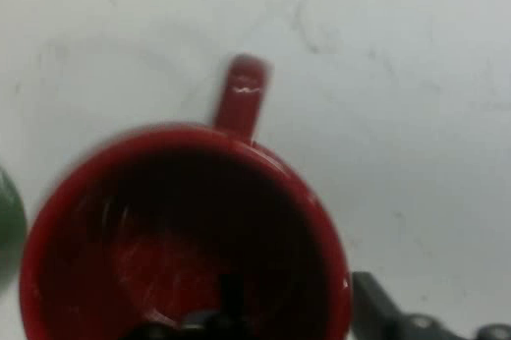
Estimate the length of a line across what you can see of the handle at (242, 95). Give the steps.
Real span ≈ 1.8 cm
Endpoints: (223, 90), (262, 101)
Apparent span = √((262 - 223)² + (101 - 90)²) = 41 px
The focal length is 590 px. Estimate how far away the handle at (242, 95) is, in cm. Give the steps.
Distance = focal length · real span / apparent span = 590 · 1.8 / 41 = 25.9 cm
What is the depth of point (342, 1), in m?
0.25
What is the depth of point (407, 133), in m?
0.25
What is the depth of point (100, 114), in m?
0.27
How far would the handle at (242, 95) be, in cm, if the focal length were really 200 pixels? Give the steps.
Distance = focal length · real span / apparent span = 200 · 1.8 / 41 = 8.8 cm
